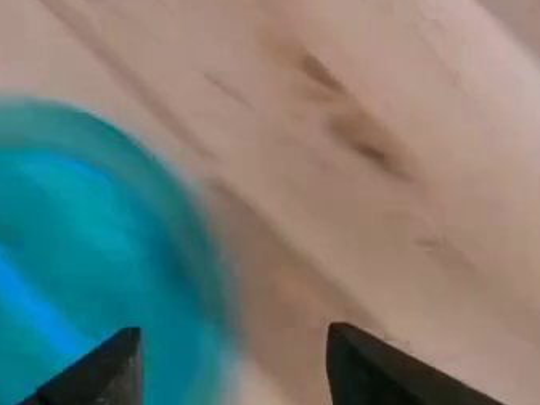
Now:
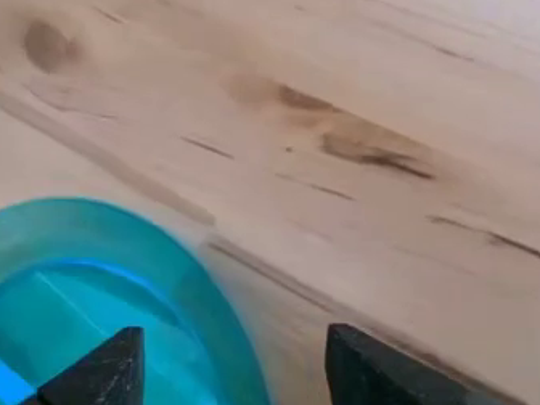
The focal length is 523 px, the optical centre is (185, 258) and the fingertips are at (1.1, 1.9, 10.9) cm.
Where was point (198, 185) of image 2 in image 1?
[211, 124]
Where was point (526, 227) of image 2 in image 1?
[460, 238]
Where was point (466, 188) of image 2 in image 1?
[429, 197]
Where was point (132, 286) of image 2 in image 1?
[129, 201]
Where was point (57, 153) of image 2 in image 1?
[66, 43]
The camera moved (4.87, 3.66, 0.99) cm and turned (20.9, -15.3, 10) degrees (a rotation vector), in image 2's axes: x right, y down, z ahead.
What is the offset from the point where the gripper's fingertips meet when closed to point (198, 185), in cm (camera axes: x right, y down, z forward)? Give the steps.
Match in image 1: (211, 124)
Lens distortion: small
Without the rotation = (211, 124) rotated by (-20.9, 15.3, -10) degrees = (347, 301)
Disparity in x = 347 − 198 = 149 px
Pixels from centre = 347 − 185 = 162 px
Depth = (focal length × move right − pixels from centre × move ahead) ÷ disparity = (523 × 4.87 − 162 × 0.99) ÷ 149 = (2547.01 − 160.38) ÷ 149 = 2386.63 ÷ 149 = 16.0 cm
Right of the camera = (x − centre x) × depth ÷ focal length = (198 − 185) × 16.0 ÷ 523 = 0.4 cm
Down from the camera = (y − centre y) × depth ÷ focal length = (185 − 258) × 16.0 ÷ 523 = -2.2 cm
Offset = (right, down, depth) − fingertips = (0.4, -2.2, 16.0) − (1.1, 1.9, 10.9) = (-0.7, -4.1, 5.1) cm
Is that point where the fingertips would close? no
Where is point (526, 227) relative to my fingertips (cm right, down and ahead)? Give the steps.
Match in image 1: (460, 238)
Lens distortion: small
Without the rotation = (460, 238) rotated by (-20.9, 15.3, -10) degrees = (700, 376)
Disparity in x = 700 − 526 = 174 px
Pixels from centre = 700 − 185 = 515 px
Depth = (focal length × move right − pixels from centre × move ahead) ÷ disparity = (523 × 4.87 − 515 × 0.99) ÷ 174 = (2547.01 − 509.85) ÷ 174 = 2037.16 ÷ 174 = 11.7 cm
Right of the camera = (x − centre x) × depth ÷ focal length = (526 − 185) × 11.7 ÷ 523 = 7.6 cm
Down from the camera = (y − centre y) × depth ÷ focal length = (227 − 258) × 11.7 ÷ 523 = -0.7 cm
Offset = (right, down, depth) − fingertips = (7.6, -0.7, 11.7) − (1.1, 1.9, 10.9) = (6.5, -2.6, 0.8) cm
Is that point where the fingertips would close? no
